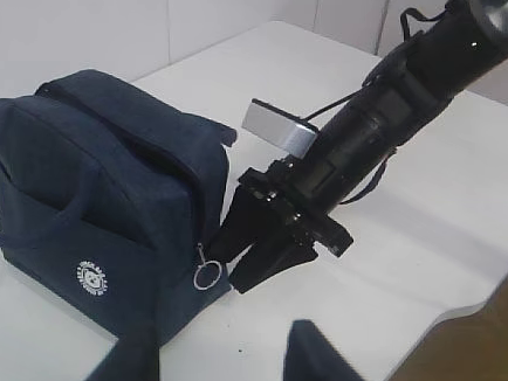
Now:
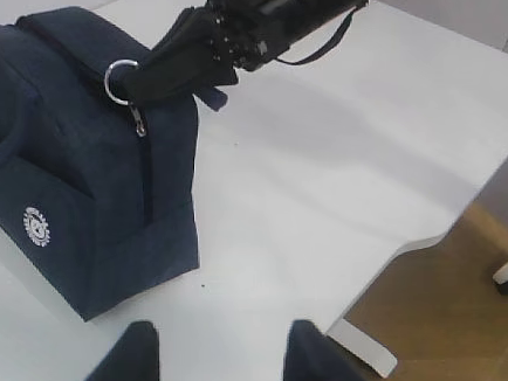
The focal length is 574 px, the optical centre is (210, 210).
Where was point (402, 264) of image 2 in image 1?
[443, 332]
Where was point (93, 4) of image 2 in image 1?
[136, 76]
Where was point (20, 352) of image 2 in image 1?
out of view
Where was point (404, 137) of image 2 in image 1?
[440, 202]
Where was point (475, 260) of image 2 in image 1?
out of view
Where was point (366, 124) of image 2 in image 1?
[402, 189]
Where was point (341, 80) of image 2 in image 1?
hidden
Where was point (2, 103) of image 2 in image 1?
[54, 171]
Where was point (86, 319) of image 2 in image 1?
hidden
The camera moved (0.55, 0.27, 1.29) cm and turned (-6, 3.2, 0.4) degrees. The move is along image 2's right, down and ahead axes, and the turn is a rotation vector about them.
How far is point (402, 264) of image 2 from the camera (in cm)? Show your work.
Match in image 1: (443, 332)
Lens distortion: small
Without the rotation = (443, 332) rotated by (6, -3.2, -0.4) degrees = (404, 267)
Shift in y = 267 − 264 = 3 px, too small to triangulate
Depth ≈ 147.8 cm
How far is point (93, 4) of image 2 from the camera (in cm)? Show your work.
Match in image 1: (136, 76)
Lens distortion: small
Without the rotation = (136, 76) rotated by (6, -3.2, -0.4) degrees = (99, 10)
Shift in x = 99 − 93 = 6 px, too small to triangulate
Depth ≈ 83.8 cm
